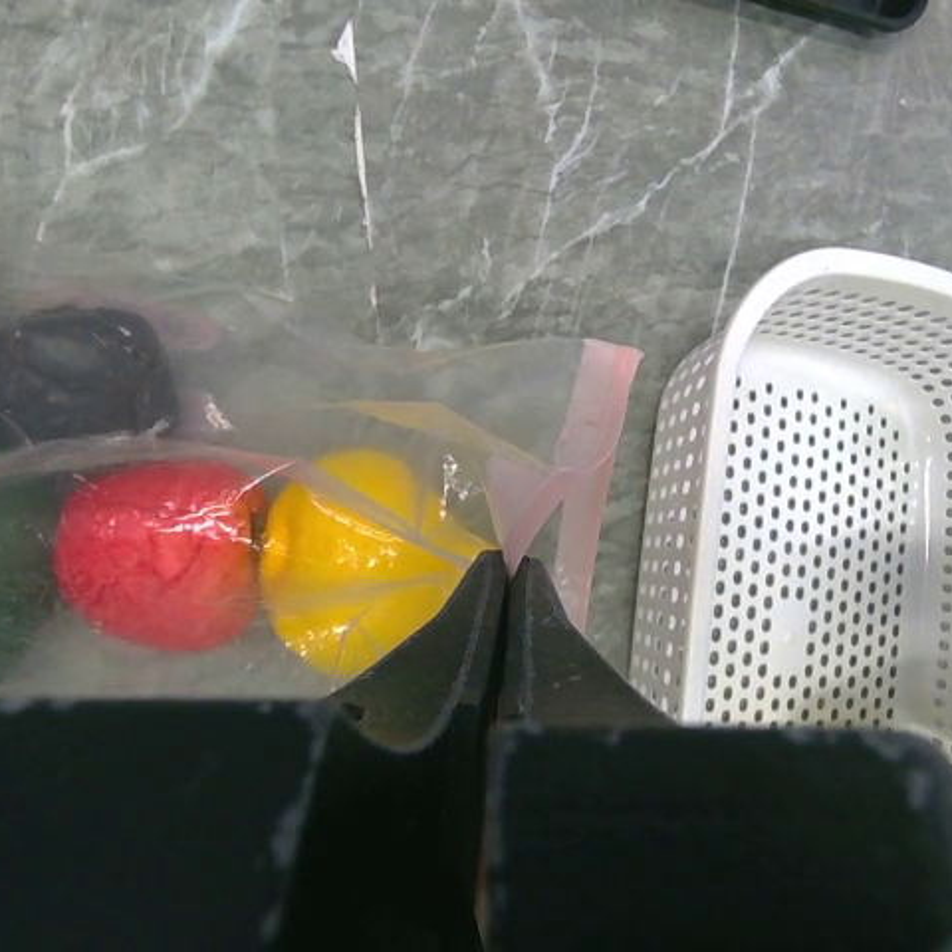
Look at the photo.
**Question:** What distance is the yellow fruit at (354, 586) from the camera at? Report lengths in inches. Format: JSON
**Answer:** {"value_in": 9.9}

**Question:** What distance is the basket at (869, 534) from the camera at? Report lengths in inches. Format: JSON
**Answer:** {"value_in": 17.4}

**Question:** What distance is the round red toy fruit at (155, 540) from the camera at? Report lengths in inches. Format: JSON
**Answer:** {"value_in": 9.3}

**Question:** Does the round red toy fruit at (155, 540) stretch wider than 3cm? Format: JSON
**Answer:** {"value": true}

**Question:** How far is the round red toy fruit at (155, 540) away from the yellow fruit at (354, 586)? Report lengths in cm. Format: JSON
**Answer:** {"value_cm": 6.1}

